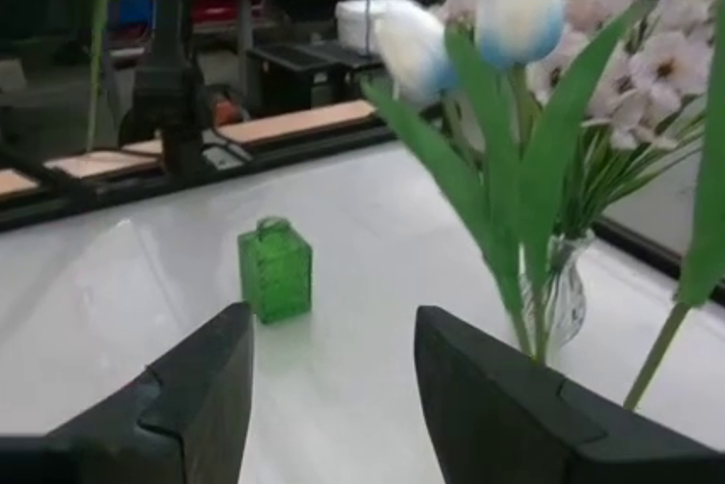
The flower at column 523, row 4 is at a depth of 8.1 in.
From the image, the width of the green vase at column 274, row 250 is estimated at 2.6 in.
The real-world length of the green vase at column 274, row 250 comes to approximately 3.7 in.
Measured in 3D, the distance from the green vase at column 274, row 250 to the flower at column 523, row 4 is 12.0 in.
